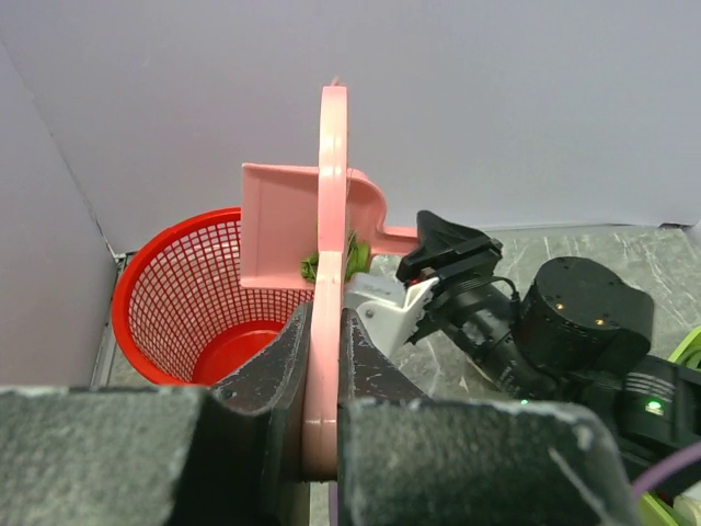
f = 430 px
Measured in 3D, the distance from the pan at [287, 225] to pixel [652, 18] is 59.4 centimeters.
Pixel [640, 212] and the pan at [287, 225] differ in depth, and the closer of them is the pan at [287, 225].
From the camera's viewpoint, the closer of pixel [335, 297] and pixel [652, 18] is pixel [335, 297].
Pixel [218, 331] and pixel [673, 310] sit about 79.1 centimeters from each other.
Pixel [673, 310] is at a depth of 76.6 centimeters.
